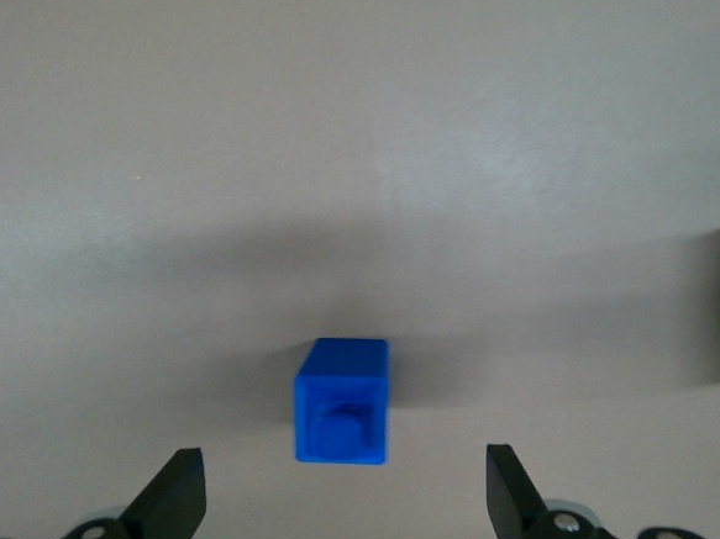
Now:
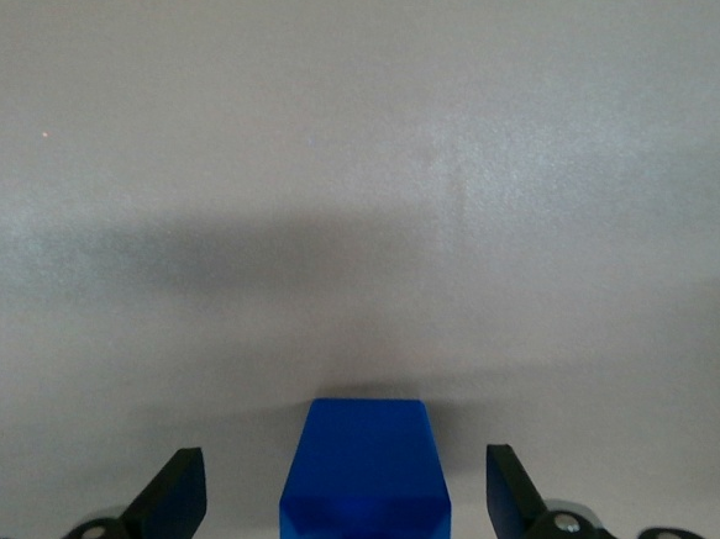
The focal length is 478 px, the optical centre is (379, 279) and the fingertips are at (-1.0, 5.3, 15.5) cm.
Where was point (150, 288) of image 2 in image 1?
[204, 271]
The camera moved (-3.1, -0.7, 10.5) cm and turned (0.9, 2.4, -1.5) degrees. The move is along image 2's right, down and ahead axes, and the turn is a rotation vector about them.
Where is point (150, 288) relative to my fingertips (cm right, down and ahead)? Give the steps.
Same point in image 1: (204, 271)
Lens distortion: small
Without the rotation = (204, 271) rotated by (-0.9, -2.4, 1.5) degrees = (181, 274)
Disparity in x = 181 - 150 = 31 px
Pixels from centre = 181 - 379 = -198 px
Depth = (focal length * move right - pixels from centre * move ahead) / disparity = (478 * (-3.1) - (-198) * 10.5) / 31 = (-1481.8 - (-2079)) / 31 = 597.2 / 31 = 19.3 cm
Right of the camera = (x - centre x) * depth / focal length = (150 - 379) * 19.3 / 478 = -9.2 cm
Down from the camera = (y - centre y) * depth / focal length = (288 - 279) * 19.3 / 478 = 0.4 cm
Offset = (right, down, depth) - fingertips = (-9.2, 0.4, 19.3) - (-1.0, 5.3, 15.5) = (-8.2, -4.9, 3.8) cm
Would closing now pinch that exact spot? no
